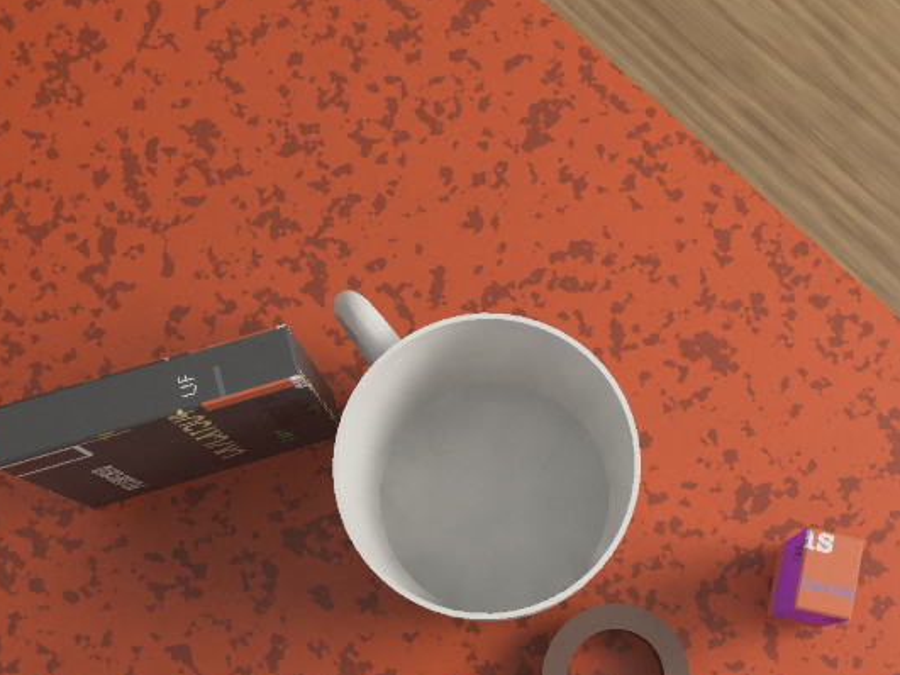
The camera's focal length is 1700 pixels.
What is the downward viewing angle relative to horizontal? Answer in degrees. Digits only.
78
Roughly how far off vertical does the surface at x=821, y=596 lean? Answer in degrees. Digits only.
90
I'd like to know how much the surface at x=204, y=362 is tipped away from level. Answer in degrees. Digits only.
0
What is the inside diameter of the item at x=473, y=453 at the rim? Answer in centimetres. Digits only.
9
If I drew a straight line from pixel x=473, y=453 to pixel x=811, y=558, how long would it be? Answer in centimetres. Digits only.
13
